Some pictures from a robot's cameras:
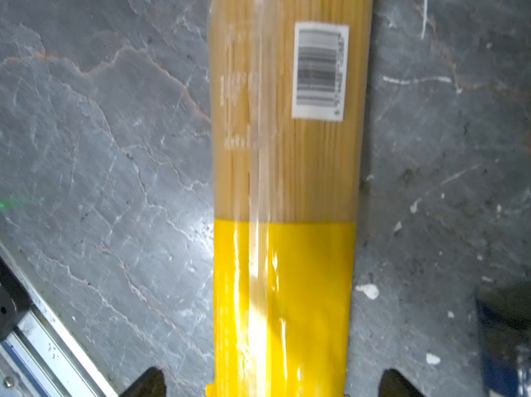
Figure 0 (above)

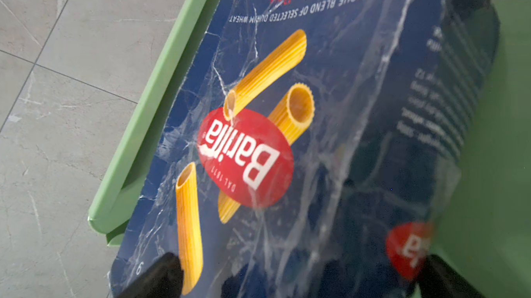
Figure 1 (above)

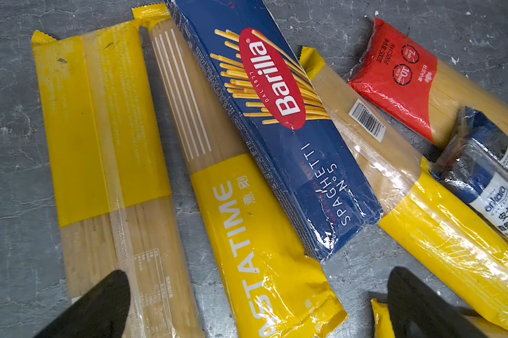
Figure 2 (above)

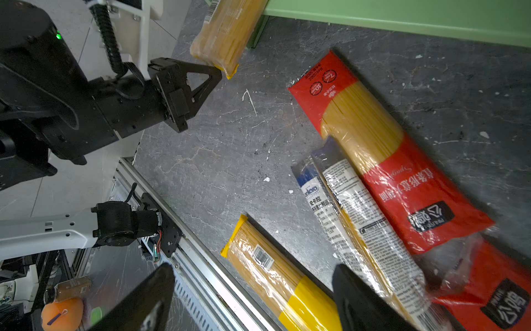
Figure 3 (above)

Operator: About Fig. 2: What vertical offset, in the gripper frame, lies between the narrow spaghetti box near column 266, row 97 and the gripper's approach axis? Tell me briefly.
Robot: A correction of 22 millimeters up.
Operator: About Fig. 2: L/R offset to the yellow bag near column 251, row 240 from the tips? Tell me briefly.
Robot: 5 millimeters left, roughly.
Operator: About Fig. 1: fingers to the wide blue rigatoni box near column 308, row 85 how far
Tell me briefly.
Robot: approx 61 millimeters
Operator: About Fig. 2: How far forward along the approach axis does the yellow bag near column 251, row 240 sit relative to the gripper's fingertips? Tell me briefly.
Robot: Around 88 millimeters to go.
